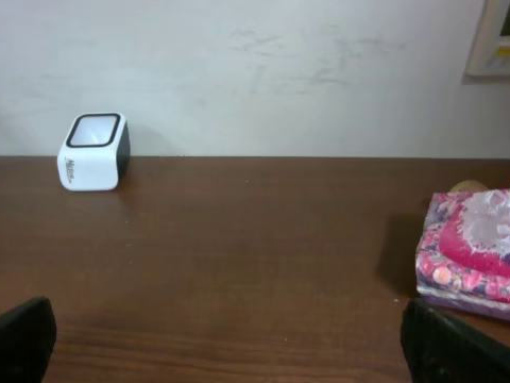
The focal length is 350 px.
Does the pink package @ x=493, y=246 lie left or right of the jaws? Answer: right
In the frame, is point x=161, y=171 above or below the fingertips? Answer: above
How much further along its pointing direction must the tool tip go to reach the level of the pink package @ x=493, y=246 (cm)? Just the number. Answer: 16.6
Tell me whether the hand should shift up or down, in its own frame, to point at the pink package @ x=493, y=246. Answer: down
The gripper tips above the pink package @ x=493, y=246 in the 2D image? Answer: no
